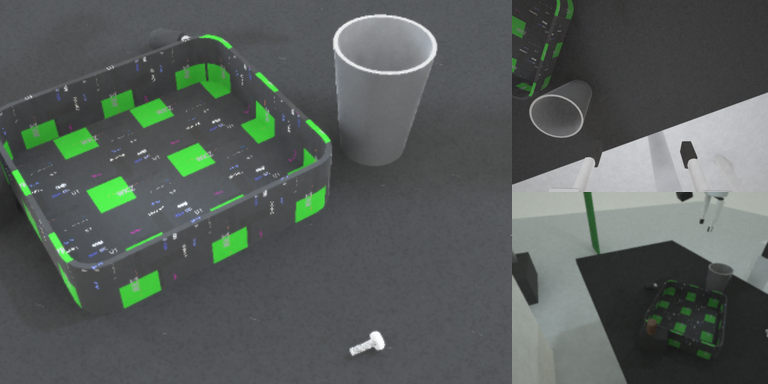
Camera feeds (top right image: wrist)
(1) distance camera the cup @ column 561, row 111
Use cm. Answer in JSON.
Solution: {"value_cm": 27.5}
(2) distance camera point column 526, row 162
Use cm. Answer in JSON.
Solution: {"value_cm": 38.8}
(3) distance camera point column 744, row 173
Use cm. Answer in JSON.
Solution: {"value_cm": 144.9}
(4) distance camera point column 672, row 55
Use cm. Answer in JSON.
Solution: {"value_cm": 29.1}
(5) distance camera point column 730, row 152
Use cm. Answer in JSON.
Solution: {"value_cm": 131.1}
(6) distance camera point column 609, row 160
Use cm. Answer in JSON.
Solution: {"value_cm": 126.0}
